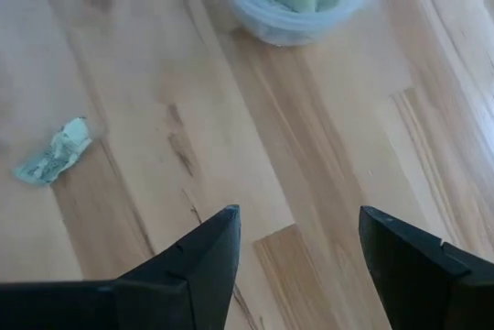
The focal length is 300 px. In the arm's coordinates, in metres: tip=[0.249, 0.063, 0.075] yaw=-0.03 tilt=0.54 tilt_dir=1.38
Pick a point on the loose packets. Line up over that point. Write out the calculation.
Loose packets: at (53, 150)
Spot straight below the gripper: (276, 217)
Error right in the picture ≈ -0.133 m
Error up in the picture ≈ 0.038 m
Picture right, in the arm's axes = (cos(yaw), sin(yaw)) = (cos(-0.03), sin(-0.03)) = (1.000, -0.030)
Picture up, in the arm's axes = (-sin(yaw), cos(yaw)) = (0.030, 1.000)
Move = error right · picture right + error up · picture up = -0.133 · (1.000, -0.030) + 0.038 · (0.030, 1.000) = (-0.132, 0.042) m
Goal = tip + move = (0.249, 0.063) + (-0.132, 0.042) = (0.117, 0.105) m
Length of the move = √((-0.132)² + 0.042²) = 0.139 m
Lined up already (within 0.02 m)? 0.139 ≥ 0.02, so no
